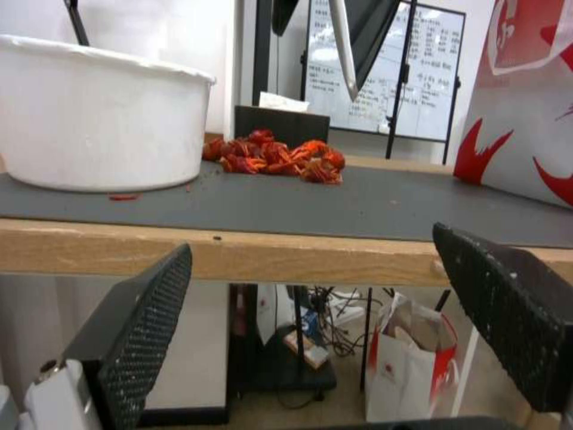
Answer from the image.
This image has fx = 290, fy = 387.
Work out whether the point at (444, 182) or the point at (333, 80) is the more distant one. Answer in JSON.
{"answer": "point at (333, 80)"}
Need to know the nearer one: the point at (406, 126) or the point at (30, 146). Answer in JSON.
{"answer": "point at (30, 146)"}
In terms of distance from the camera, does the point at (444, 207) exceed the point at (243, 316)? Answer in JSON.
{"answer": false}
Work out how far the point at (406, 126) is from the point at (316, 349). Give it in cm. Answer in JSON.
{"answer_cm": 217.8}
